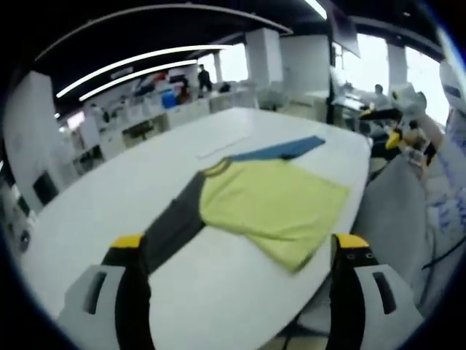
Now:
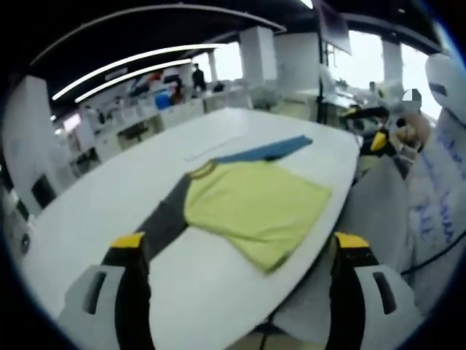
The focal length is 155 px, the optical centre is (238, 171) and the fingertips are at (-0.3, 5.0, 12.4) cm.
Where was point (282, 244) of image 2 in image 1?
[307, 242]
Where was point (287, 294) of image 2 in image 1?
[313, 294]
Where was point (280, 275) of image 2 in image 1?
[305, 275]
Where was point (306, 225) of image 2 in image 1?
[327, 224]
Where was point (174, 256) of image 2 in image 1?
[191, 257]
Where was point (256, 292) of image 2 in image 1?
[281, 292]
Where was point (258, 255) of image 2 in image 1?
[283, 254]
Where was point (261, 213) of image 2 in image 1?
[282, 211]
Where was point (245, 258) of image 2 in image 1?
[269, 257]
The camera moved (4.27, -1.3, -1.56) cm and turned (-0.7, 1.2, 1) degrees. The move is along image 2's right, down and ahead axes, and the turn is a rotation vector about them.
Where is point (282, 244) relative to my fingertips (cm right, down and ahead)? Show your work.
In image 1: (307, 242)
Lens distortion: too large to triangulate
Depth by eye ≈ 29.3 cm
Right of the camera ≈ 9.4 cm
Down from the camera ≈ 15.4 cm
From the fingertips = (right, down, depth) - fingertips = (9.4, 15.4, 29.3) - (-0.3, 5.0, 12.4) = (9.7, 10.4, 16.9) cm
Is that point where the fingertips would close? no
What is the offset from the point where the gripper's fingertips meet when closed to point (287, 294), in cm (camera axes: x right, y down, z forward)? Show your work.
In image 1: (313, 294)
Lens distortion: too large to triangulate
Depth by eye ≈ 20.7 cm
Right of the camera ≈ 9.2 cm
Down from the camera ≈ 22.8 cm
From the fingertips = (right, down, depth) - fingertips = (9.2, 22.8, 20.7) - (-0.3, 5.0, 12.4) = (9.5, 17.8, 8.3) cm
Is that point where the fingertips would close? no
